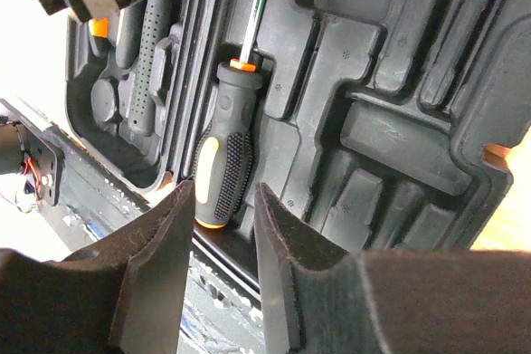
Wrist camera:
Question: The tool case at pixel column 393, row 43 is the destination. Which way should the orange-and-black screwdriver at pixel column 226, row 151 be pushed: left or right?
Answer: Right.

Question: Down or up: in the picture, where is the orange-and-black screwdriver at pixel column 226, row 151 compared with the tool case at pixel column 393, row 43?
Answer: Down.

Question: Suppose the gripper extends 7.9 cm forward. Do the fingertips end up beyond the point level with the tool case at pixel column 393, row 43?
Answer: Yep.

